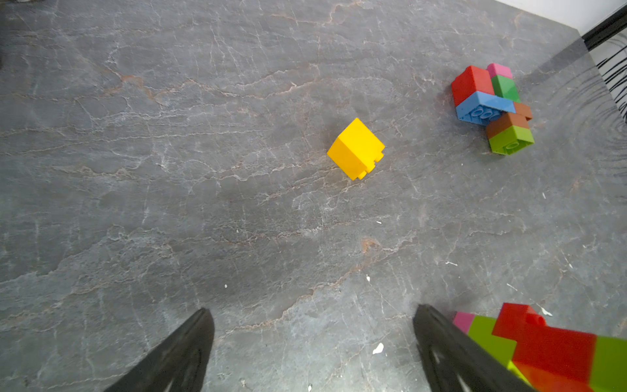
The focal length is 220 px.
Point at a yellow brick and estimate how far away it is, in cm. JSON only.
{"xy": [355, 148], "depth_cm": 20.1}
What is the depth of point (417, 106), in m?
0.287
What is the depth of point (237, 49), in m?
0.233
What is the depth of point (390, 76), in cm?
28.8
